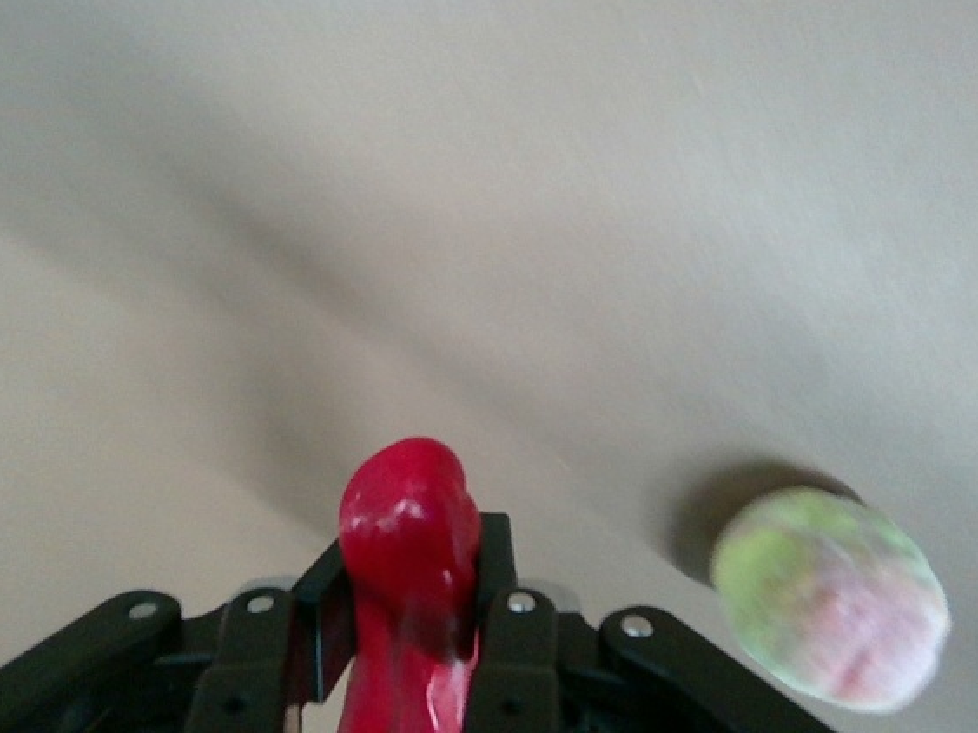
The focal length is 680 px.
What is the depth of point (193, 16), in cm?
22.3
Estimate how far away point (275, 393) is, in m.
0.272
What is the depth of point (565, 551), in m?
0.294
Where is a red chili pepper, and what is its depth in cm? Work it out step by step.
Location: (410, 520)
Endpoints: (353, 585), (475, 585)
Apparent span = 475 - 353 = 122 px
Real span ≈ 2.3 cm
Depth = focal length × real span / apparent span = 680 × 2.3 / 122 = 12.8 cm
